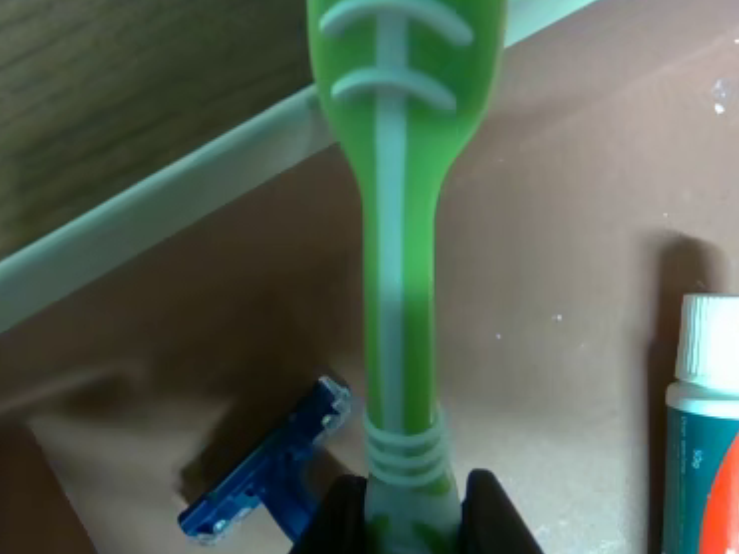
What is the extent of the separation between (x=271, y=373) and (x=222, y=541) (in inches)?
1.47

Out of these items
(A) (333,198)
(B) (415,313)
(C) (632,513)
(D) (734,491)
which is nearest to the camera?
(B) (415,313)

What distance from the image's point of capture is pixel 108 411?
0.141 metres

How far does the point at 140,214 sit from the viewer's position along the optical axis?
0.061 m

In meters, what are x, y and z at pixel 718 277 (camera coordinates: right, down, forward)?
(0.078, 0.000, 0.140)

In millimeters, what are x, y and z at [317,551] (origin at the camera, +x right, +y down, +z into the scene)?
(-5, 29, 69)

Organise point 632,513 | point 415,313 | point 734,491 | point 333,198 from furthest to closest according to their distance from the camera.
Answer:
point 632,513 → point 734,491 → point 333,198 → point 415,313

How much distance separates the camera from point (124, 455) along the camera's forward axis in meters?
0.140

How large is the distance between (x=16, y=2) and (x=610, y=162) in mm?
139

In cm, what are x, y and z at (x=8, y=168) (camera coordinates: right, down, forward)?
(-8.1, -2.4, 14.8)

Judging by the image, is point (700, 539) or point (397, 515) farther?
point (700, 539)

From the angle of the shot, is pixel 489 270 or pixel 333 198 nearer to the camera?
pixel 333 198

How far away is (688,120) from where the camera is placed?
141 millimetres

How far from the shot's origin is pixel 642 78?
140 millimetres

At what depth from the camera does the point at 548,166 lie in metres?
0.141

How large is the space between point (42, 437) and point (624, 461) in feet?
0.412

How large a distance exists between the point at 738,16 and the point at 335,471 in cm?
12.6

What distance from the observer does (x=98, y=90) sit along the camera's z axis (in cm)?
14.8

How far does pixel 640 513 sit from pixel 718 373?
0.124 feet

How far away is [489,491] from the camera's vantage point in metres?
0.083

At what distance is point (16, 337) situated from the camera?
0.070m

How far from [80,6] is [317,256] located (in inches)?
3.14

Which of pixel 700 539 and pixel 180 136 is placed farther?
pixel 180 136
